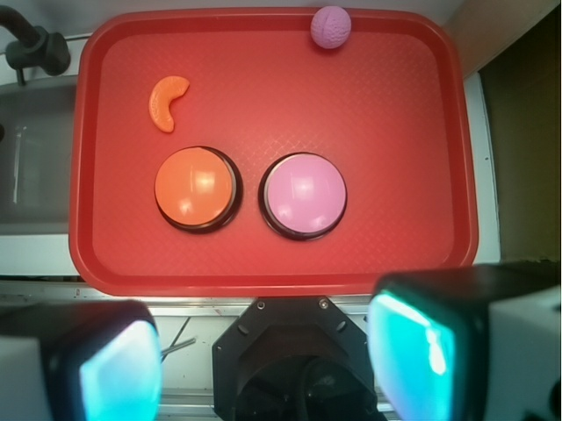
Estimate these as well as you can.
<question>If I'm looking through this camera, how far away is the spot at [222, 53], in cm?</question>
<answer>30.6</answer>
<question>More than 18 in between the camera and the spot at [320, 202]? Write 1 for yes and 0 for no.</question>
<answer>0</answer>
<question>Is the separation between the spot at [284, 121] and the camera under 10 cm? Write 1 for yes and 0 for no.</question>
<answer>0</answer>
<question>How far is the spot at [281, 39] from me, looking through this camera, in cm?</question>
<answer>30.8</answer>
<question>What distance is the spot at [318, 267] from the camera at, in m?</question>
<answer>0.292</answer>
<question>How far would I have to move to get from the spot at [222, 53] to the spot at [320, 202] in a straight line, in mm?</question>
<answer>192</answer>
